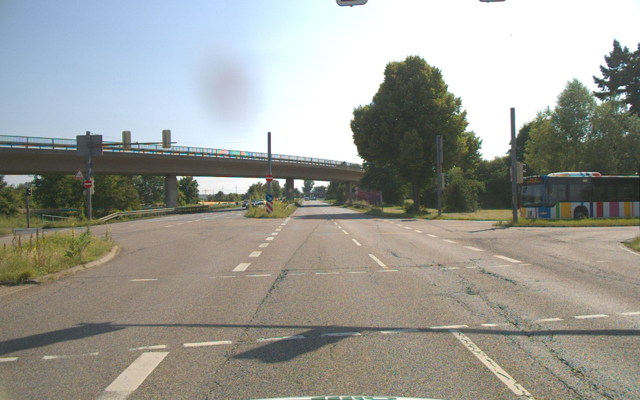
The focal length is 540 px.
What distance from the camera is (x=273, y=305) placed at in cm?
775

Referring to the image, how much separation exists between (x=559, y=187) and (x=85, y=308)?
3150 cm

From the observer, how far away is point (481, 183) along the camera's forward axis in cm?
6395

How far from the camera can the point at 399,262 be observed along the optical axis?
42.6 ft

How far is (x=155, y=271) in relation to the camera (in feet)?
37.0

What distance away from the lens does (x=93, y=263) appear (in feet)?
39.7

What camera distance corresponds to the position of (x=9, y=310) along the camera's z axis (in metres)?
7.44

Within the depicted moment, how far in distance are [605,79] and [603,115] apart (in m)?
18.1

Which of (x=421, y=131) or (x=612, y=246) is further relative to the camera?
(x=421, y=131)

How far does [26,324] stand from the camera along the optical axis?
21.6ft

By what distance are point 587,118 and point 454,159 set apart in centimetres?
1170

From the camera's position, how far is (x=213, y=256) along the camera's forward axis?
1446cm

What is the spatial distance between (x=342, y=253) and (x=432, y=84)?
1593 inches

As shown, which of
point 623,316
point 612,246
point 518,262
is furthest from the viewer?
point 612,246

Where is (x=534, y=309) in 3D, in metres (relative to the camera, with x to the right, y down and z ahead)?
(2.93, 1.50, 7.55)

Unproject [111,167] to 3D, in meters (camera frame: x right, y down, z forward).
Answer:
(-24.86, -3.24, 62.56)

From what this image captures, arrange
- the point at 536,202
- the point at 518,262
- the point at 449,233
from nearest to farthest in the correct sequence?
1. the point at 518,262
2. the point at 449,233
3. the point at 536,202

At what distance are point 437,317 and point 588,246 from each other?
1220cm

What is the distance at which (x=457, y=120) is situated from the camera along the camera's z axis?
50977 mm

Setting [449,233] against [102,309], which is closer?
[102,309]

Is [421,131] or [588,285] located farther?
[421,131]

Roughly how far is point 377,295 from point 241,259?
5783 millimetres

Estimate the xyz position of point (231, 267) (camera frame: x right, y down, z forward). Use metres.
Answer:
(-2.09, 1.50, 11.98)
